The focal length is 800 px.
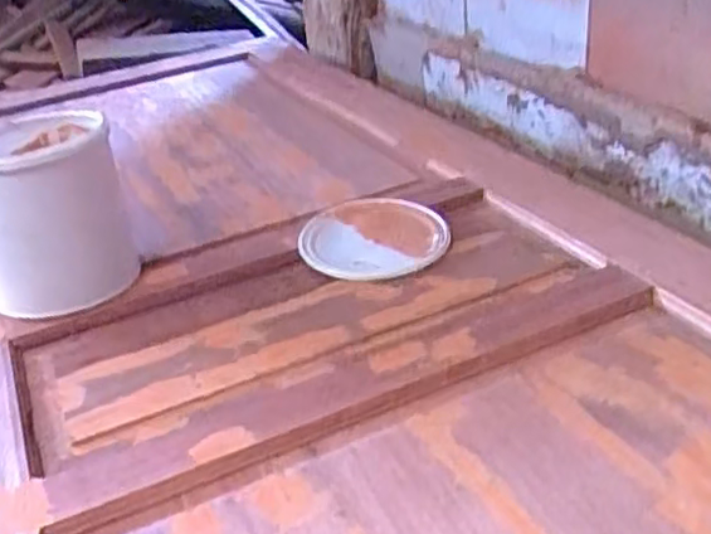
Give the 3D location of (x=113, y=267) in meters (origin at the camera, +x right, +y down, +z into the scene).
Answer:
(-0.310, 0.001, 1.015)

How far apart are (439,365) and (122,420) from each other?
0.30m

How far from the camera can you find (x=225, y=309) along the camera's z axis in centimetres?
91.9

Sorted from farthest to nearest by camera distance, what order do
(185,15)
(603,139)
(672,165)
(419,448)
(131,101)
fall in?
(185,15) → (131,101) → (603,139) → (672,165) → (419,448)

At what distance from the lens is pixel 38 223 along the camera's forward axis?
3.076 feet

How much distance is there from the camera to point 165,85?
1.77 m

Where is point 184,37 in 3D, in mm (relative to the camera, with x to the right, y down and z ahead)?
(-556, -747, 2583)

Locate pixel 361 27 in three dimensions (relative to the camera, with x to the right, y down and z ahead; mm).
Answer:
(14, -556, 1861)

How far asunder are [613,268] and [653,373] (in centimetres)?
17.0

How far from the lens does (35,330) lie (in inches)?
35.10

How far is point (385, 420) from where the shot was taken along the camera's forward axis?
715 millimetres

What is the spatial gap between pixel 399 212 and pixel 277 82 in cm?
77.2

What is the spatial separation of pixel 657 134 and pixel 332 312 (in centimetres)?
60.1

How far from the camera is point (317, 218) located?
3.450 ft

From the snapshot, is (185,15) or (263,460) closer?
(263,460)

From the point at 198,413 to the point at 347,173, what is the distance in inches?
27.34

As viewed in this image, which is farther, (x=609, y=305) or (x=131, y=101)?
(x=131, y=101)

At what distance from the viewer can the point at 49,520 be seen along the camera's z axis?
634 mm

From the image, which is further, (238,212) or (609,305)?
(238,212)

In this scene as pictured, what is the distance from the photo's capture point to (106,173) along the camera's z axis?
92.9cm

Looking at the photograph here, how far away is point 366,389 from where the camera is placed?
2.466 feet

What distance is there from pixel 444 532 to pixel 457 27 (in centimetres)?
148.8

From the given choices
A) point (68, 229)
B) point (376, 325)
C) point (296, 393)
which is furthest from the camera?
point (68, 229)
